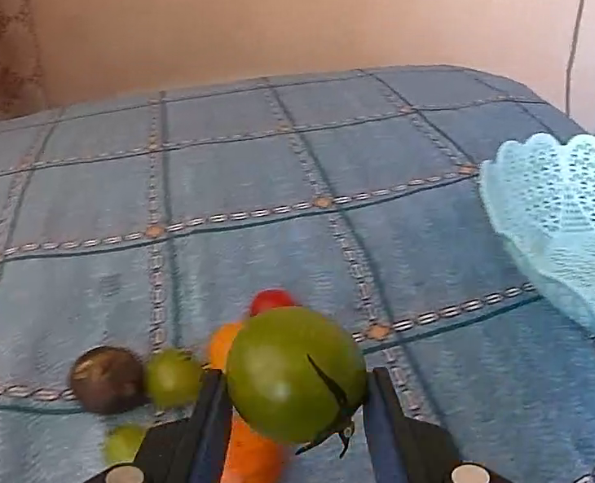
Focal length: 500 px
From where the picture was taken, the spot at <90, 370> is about 23 centimetres away.
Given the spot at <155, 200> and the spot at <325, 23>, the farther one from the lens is the spot at <325, 23>.
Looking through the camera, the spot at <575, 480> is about 20 centimetres away.
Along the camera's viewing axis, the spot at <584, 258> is 31 centimetres out.
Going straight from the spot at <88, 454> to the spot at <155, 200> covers 21 centimetres.
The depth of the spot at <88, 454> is 22 centimetres.
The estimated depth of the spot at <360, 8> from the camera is 115 centimetres.
